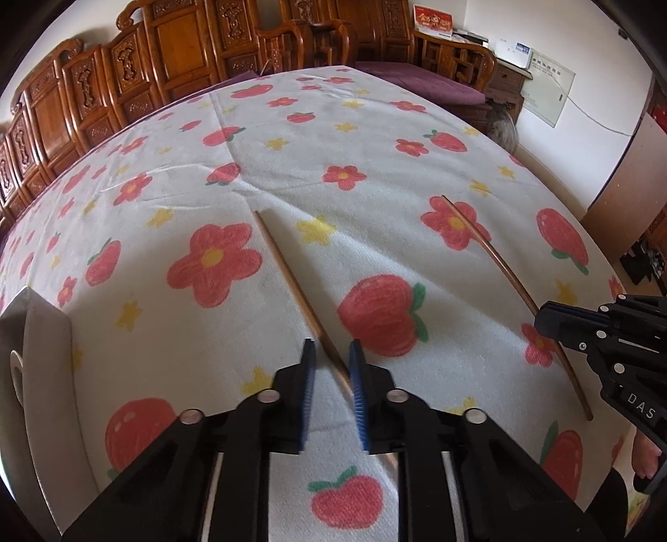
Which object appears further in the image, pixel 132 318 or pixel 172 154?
pixel 172 154

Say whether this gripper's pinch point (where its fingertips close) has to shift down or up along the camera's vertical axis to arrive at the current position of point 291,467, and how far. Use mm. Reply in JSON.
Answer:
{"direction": "down", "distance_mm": 54}

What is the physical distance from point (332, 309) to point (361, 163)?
0.144 meters

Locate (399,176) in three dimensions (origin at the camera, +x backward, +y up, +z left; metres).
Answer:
(-0.205, 0.094, -0.058)

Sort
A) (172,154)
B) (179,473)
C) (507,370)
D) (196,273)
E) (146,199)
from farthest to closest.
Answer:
(172,154)
(146,199)
(196,273)
(507,370)
(179,473)

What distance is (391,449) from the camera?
66mm

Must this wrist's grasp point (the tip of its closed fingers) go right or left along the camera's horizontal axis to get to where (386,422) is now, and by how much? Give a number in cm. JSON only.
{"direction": "right", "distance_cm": 1.7}

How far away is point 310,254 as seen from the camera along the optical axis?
0.161 m

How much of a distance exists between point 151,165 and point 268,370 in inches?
11.45

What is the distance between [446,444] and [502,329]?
0.335 ft

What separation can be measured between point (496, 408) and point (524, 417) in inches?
0.95

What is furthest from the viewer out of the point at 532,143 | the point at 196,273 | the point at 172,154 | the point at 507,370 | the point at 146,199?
the point at 532,143

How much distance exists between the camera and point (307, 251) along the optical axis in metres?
0.162

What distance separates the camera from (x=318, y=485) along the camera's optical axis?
0.095 metres

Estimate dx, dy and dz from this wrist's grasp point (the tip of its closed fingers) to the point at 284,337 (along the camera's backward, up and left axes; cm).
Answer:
(-0.3, 0.6, 2.6)

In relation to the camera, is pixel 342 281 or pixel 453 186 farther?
pixel 453 186

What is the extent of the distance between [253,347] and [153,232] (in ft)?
0.464

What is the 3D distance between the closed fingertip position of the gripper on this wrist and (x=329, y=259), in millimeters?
58

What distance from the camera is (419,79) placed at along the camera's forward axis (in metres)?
0.673

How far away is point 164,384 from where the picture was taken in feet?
0.383

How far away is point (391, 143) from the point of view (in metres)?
0.235

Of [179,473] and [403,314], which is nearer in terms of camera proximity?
[179,473]

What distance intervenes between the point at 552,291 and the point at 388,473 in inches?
6.96

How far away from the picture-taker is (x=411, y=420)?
0.217ft

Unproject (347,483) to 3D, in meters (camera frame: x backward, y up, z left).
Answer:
(-0.096, -0.096, -0.007)

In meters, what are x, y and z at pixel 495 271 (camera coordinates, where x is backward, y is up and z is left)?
(-0.156, 0.009, -0.115)

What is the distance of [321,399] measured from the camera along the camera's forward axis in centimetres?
11.8
